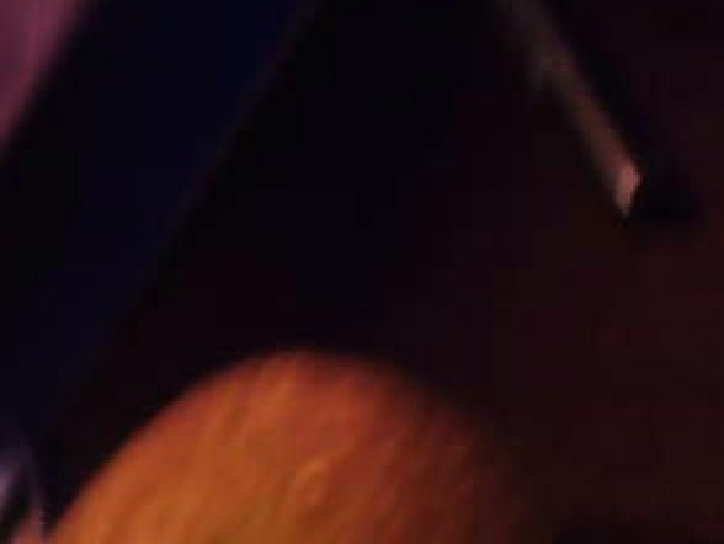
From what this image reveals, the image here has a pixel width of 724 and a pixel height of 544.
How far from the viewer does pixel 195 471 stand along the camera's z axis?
0.344ft

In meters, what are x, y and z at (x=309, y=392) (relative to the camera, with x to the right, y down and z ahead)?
(-0.005, 0.012, 0.113)

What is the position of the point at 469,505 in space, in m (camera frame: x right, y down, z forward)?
(0.010, 0.022, 0.107)

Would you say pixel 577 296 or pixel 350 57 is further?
pixel 350 57

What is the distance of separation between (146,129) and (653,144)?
78 mm

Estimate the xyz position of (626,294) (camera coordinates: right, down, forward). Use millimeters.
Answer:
(38, 3, 167)

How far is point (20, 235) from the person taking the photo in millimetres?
170

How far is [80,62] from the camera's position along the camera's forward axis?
18.3cm

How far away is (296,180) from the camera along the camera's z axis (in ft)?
0.585

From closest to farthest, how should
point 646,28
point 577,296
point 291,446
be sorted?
point 291,446, point 577,296, point 646,28

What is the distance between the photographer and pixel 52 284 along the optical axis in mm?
167

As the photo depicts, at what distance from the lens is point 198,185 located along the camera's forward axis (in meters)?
0.176

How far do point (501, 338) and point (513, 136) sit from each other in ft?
0.113

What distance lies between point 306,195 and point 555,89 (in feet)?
0.136

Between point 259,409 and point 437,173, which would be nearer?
point 259,409

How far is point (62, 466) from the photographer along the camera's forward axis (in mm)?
156

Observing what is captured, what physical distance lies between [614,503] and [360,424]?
0.189 feet

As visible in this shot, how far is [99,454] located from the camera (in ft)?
0.519

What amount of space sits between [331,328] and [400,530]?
0.067 meters

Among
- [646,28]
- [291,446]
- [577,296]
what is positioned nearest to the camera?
[291,446]

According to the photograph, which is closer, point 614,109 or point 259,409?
point 259,409

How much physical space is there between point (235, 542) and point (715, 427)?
0.274 feet

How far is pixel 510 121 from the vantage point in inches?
7.15
